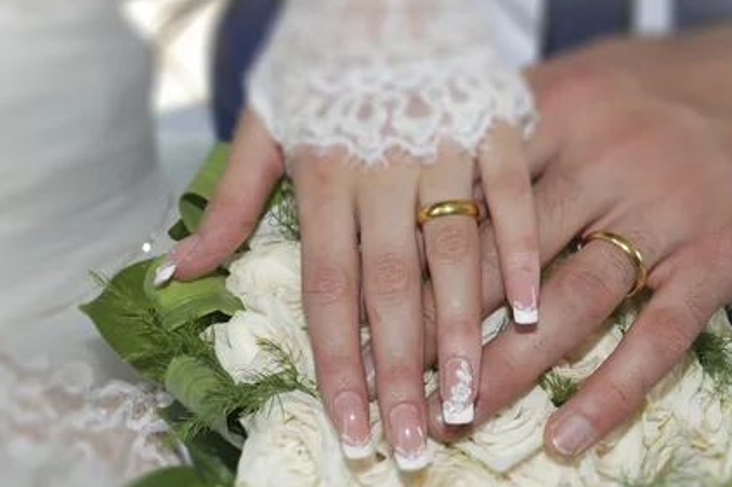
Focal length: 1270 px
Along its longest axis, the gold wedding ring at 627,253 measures 2.2 centimetres.
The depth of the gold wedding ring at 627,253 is 37.8 centimetres.
